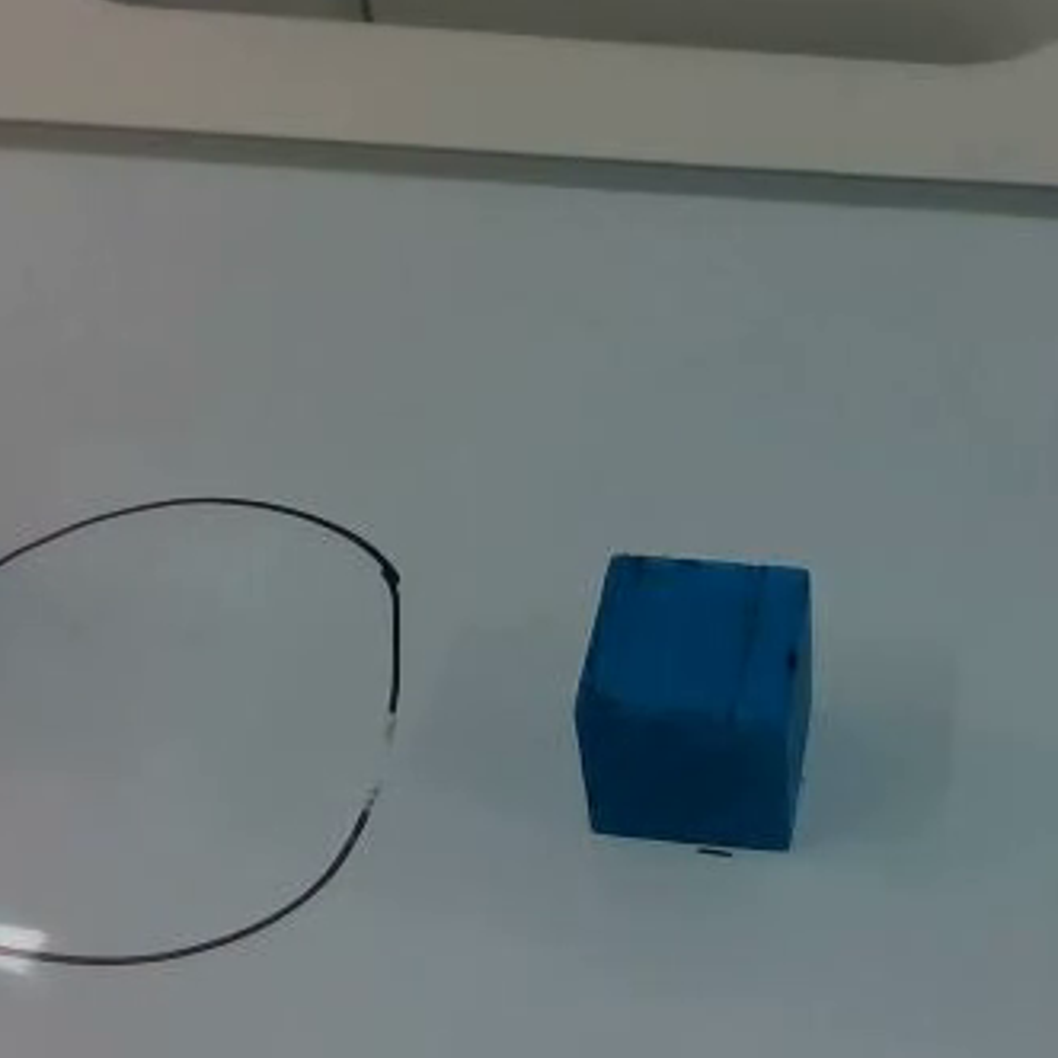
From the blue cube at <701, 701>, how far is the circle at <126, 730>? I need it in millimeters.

About 165 millimeters

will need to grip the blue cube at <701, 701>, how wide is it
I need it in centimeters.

About 5.2 centimeters

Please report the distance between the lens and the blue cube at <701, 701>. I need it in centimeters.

About 43.5 centimeters

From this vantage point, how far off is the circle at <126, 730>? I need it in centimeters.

About 50.5 centimeters

